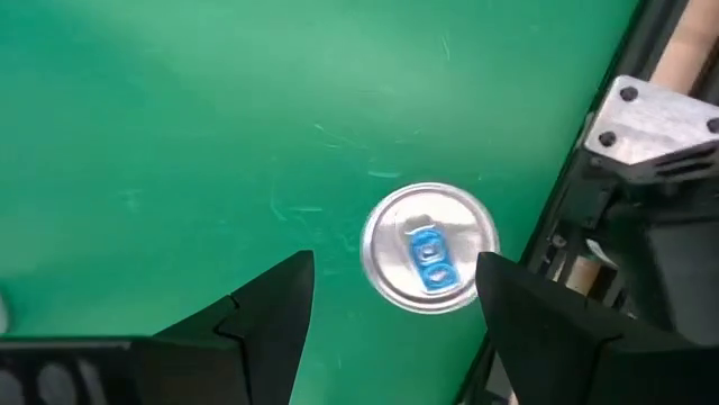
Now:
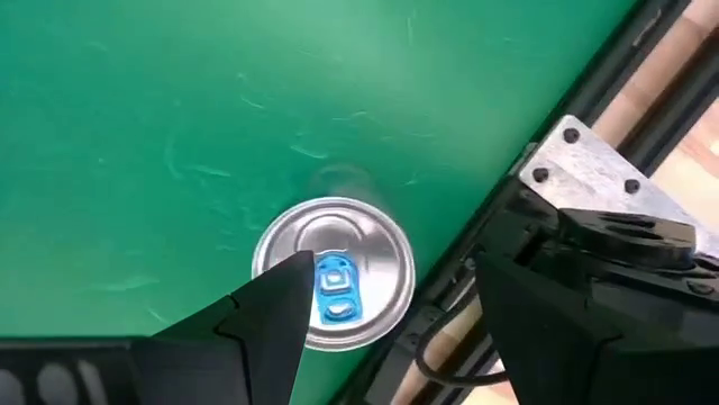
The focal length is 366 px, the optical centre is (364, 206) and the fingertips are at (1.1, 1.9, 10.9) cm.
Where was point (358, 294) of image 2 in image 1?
[449, 263]
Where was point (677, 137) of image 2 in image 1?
out of view
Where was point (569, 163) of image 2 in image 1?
[634, 120]
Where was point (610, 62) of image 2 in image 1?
[648, 20]
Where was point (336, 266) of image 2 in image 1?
[428, 240]
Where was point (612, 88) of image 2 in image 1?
[660, 41]
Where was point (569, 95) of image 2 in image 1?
[616, 59]
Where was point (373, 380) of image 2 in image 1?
[489, 371]
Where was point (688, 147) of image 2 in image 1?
out of view
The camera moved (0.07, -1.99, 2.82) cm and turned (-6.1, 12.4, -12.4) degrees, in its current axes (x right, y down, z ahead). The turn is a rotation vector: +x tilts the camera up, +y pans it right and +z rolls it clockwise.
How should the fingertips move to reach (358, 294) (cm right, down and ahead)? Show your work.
Same point in image 1: (449, 263)
Lens distortion: small
Without the rotation = (449, 263) rotated by (6.1, -12.4, 12.4) degrees = (359, 231)
Parallax in y = 231 - 294 = -63 px
Pixels from centre = 231 - 206 = 25 px
Depth = (focal length · move down - pixels from centre · move ahead) / parallax = (366 · (-1.99) - 25 · 2.82) / (-63) = (-728.34 - 70.5) / (-63) = -798.84 / (-63) = 12.7 cm
Right of the camera = (x - centre x) · depth / focal length = (358 - 364) · 12.7 / 366 = -0.2 cm
Down from the camera = (y - centre y) · depth / focal length = (294 - 206) · 12.7 / 366 = 3.1 cm
From the fingertips = (right, down, depth) - fingertips = (-0.2, 3.1, 12.7) - (1.1, 1.9, 10.9) = (-1.3, 1.2, 1.8) cm
Would the fingertips close on that exact spot? maybe
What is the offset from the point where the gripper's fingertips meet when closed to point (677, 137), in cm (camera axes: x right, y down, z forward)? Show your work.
Same point in image 1: out of view, so can't triangulate
Depth ≈ 23.4 cm
Right of the camera ≈ 20.3 cm
Down from the camera ≈ -4.4 cm
From the fingertips = (right, down, depth) - fingertips = (20.3, -4.4, 23.4) - (1.1, 1.9, 10.9) = (19.2, -6.3, 12.5) cm
Would the fingertips close on that exact spot? no
